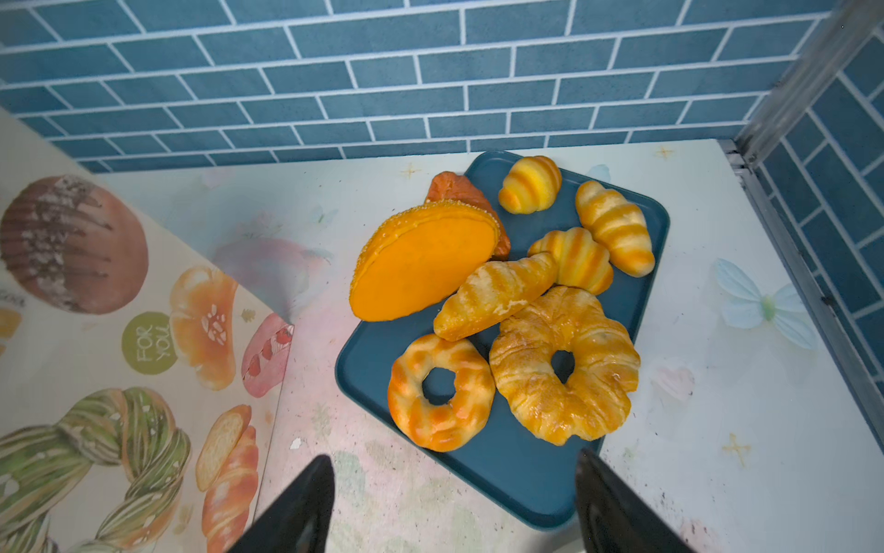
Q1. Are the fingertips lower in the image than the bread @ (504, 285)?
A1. yes

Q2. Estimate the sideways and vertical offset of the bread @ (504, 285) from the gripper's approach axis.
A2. right: 56 mm, down: 44 mm

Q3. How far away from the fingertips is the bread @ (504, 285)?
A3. 219 mm

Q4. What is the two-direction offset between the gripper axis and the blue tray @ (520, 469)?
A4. right: 68 mm, down: 182 mm

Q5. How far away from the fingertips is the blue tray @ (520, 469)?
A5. 232 mm

